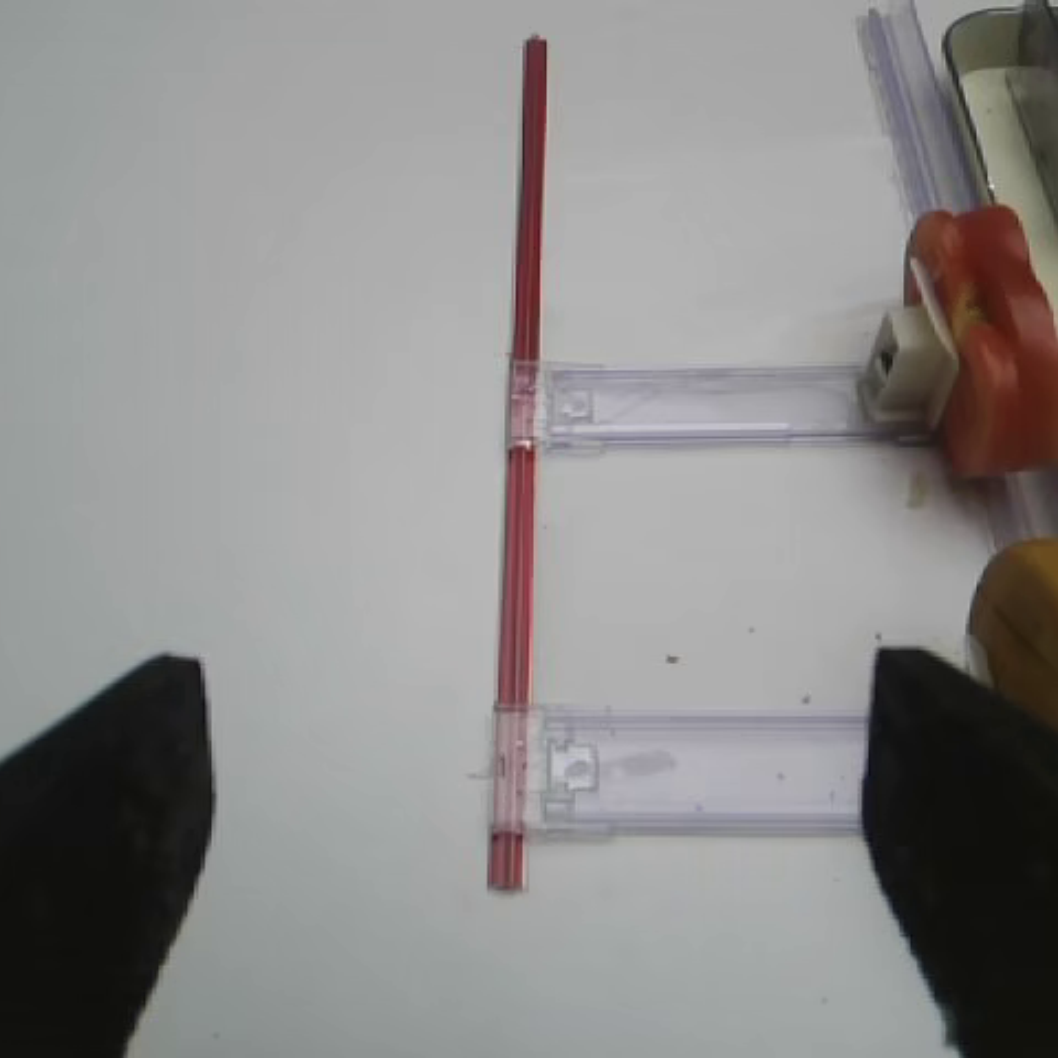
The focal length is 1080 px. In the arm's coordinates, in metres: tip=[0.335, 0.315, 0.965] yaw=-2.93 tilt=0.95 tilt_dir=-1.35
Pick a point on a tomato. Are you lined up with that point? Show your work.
Tomato: pixel (992, 364)
Where the gripper would land if lowered vertically: (546, 998)
Error right in the picture ≈ 0.134 m
Error up in the picture ≈ 0.158 m
Picture right, in the arm's axes = (cos(yaw), sin(yaw)) = (cos(-2.93), sin(-2.93)) = (-0.978, -0.210)
Picture up, in the arm's axes = (-sin(yaw), cos(yaw)) = (0.210, -0.978)
Move = error right × picture right + error up × picture up = 0.134 × (-0.978, -0.210) + 0.158 × (0.210, -0.978) = (-0.098, -0.183) m
Goal = tip + move = (0.335, 0.315) + (-0.098, -0.183) = (0.237, 0.132) m
Distance to move = √((-0.098)² + (-0.183)²) = 0.208 m
Lined up (within 0.02 m)? 0.208 ≥ 0.02, so no
